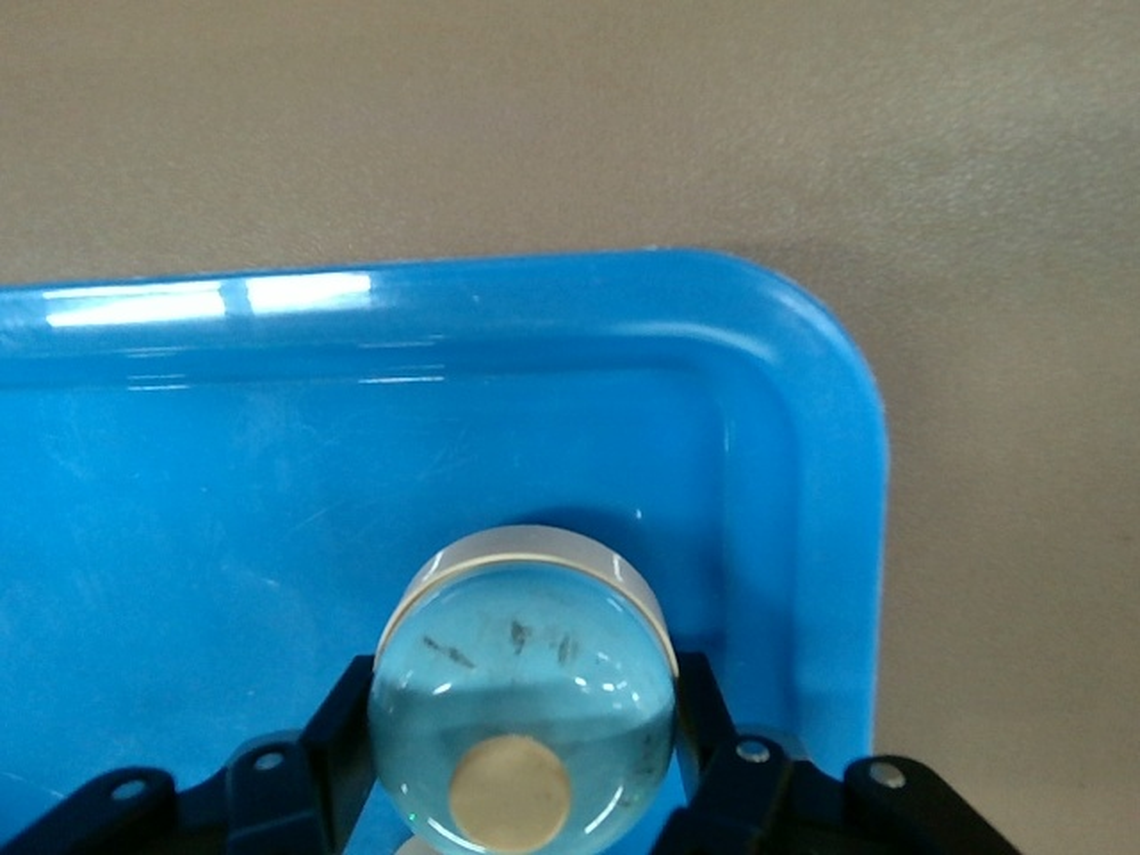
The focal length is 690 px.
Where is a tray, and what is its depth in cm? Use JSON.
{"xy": [784, 357], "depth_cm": 11.2}
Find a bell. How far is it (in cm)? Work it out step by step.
Position in the image: (522, 686)
Edge pixels: (371, 690), (675, 690)
Span in pixels = 675 - 371 = 304 px
Real span: about 5.5 cm
Distance = focal length * real span / span in pixels = 690 * 5.5 / 304 = 12.5 cm
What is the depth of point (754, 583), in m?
0.145
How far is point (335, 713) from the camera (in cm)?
12.9
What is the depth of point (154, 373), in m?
0.157
